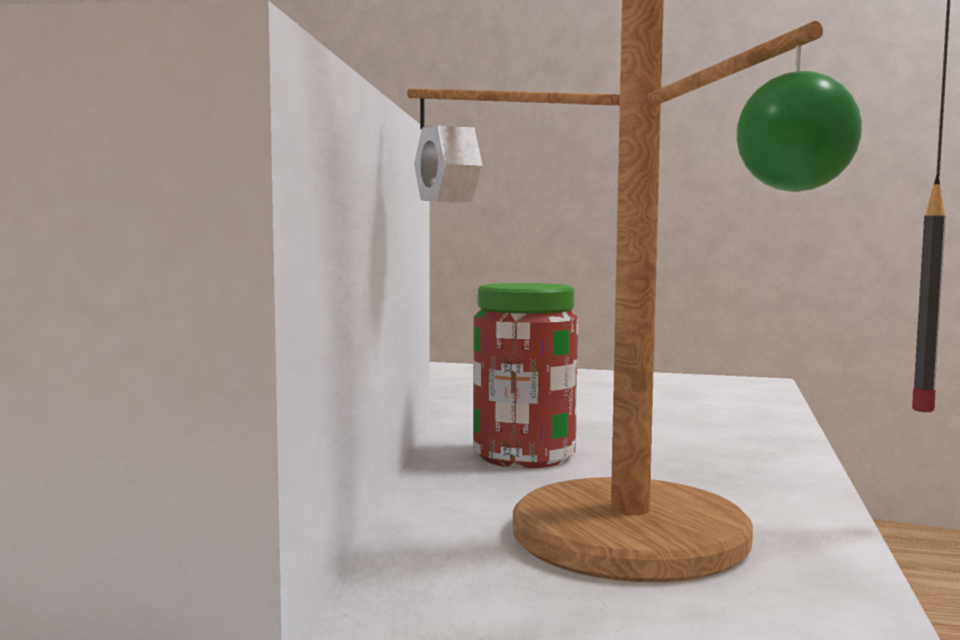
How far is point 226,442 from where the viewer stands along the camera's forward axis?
287mm

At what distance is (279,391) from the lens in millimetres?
287

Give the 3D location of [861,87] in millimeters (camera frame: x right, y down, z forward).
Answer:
(1071, -653, 2436)

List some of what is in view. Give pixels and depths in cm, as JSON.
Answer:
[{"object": "nut", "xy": [451, 164], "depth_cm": 43.4}, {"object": "ball", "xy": [799, 131], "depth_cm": 29.5}]

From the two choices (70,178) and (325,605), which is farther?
(325,605)

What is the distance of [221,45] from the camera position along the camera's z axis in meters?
0.27

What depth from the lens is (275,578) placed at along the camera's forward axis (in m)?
0.29

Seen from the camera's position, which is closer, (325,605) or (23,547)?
(23,547)

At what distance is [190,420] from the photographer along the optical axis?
0.941ft

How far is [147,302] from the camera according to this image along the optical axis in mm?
284

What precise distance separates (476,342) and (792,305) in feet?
7.29

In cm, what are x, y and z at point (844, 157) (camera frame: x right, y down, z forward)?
(12.7, -5.6, 30.1)

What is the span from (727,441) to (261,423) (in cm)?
41.3

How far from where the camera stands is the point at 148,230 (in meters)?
0.28

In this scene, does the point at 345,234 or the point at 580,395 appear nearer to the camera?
the point at 345,234

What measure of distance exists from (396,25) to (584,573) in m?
2.90

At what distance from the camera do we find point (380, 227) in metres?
0.46

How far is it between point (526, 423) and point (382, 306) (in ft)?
0.41
